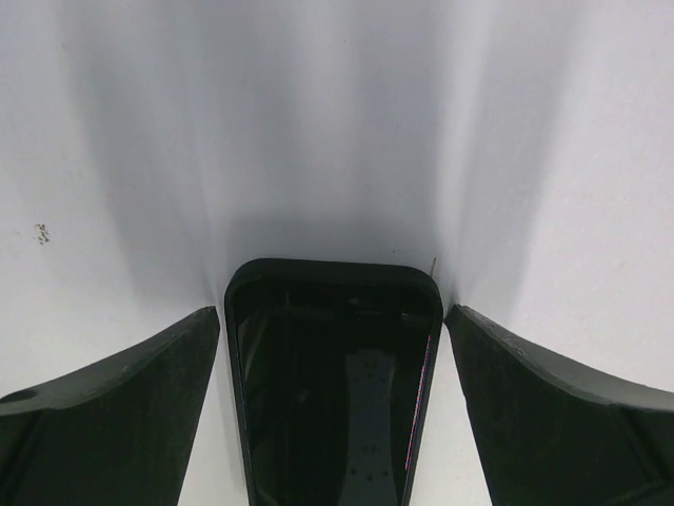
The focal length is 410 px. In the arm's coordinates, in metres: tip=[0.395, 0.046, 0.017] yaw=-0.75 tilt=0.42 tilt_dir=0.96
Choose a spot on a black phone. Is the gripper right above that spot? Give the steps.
Black phone: pixel (333, 339)
Going straight down, the gripper lands at: (336, 309)
Error right in the image ≈ -0.001 m
Error up in the image ≈ -0.006 m
Image right, in the arm's axes = (cos(yaw), sin(yaw)) = (cos(-0.75), sin(-0.75)) = (0.732, -0.682)
Image up, in the arm's axes = (-sin(yaw), cos(yaw)) = (0.682, 0.732)
Move = error right × image right + error up × image up = -0.001 × (0.732, -0.682) + (-0.006) × (0.682, 0.732) = (-0.005, -0.004) m
New position = tip + move = (0.395, 0.046) + (-0.005, -0.004) = (0.390, 0.042) m
Length of the move = √((-0.005)² + (-0.004)²) = 0.006 m
Lined up (within 0.02 m)? 0.006 < 0.02, so yes
